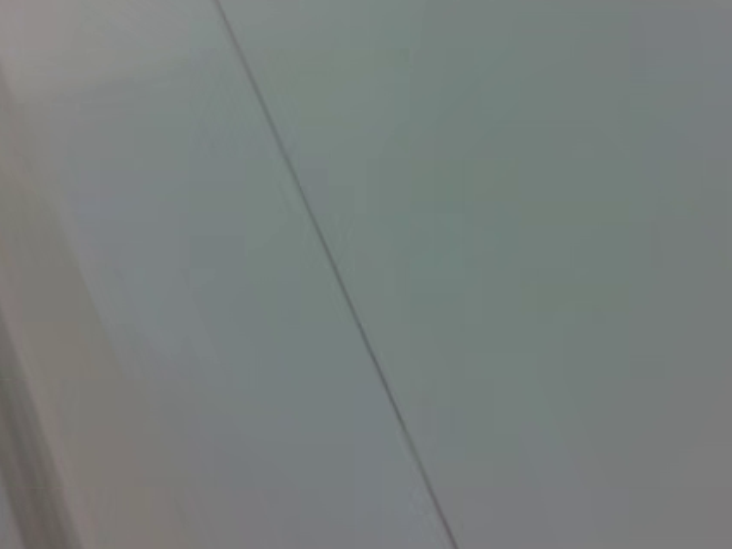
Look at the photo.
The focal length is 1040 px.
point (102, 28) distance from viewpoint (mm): 801
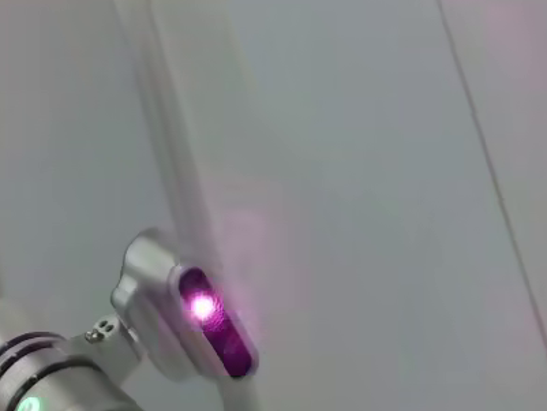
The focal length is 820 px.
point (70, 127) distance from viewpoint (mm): 1306
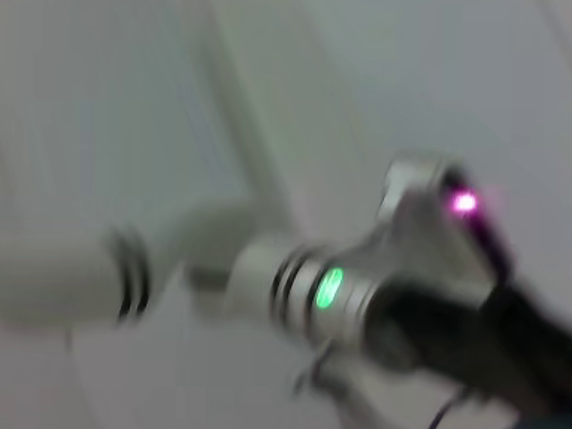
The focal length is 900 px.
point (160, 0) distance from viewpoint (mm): 1520
